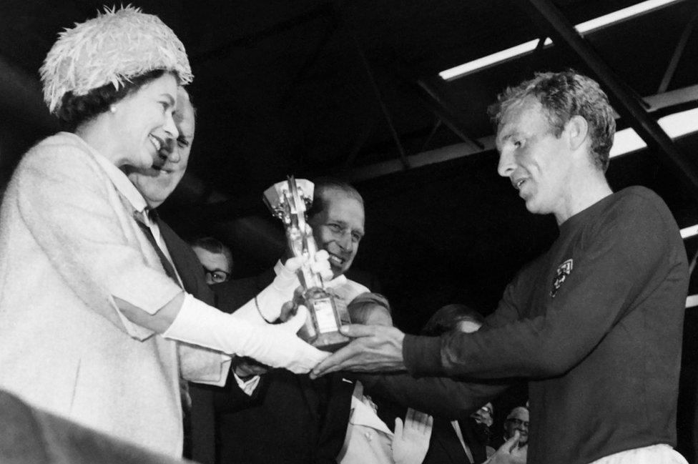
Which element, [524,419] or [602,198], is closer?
[602,198]

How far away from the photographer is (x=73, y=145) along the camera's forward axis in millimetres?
1559

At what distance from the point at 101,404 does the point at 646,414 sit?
1.00 metres

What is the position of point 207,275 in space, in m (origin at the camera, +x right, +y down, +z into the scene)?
(-0.65, 0.20, 3.89)

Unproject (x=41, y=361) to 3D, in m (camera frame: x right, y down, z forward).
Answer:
(-0.50, 0.21, 1.38)

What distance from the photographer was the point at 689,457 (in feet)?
9.81

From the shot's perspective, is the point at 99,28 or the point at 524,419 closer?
the point at 99,28

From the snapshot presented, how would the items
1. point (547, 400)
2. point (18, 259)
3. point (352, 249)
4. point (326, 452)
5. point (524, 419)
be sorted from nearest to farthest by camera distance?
1. point (18, 259)
2. point (547, 400)
3. point (326, 452)
4. point (352, 249)
5. point (524, 419)

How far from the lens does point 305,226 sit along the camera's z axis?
2164mm

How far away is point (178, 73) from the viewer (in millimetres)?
1771

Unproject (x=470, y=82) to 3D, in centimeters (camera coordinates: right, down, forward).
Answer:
(91, -113, 643)

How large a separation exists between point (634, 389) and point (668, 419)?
0.31 feet

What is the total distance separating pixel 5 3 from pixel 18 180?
12.8 ft

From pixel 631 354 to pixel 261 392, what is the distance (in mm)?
947

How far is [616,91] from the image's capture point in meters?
5.89

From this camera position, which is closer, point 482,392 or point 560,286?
point 560,286

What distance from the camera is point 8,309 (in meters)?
1.41

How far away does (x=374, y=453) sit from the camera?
2924 millimetres

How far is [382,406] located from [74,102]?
1.80 meters

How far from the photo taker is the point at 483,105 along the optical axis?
6.63 m

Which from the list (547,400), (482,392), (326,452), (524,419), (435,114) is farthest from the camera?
(435,114)

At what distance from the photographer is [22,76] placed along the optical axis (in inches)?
203

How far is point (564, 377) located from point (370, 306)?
1.05 m
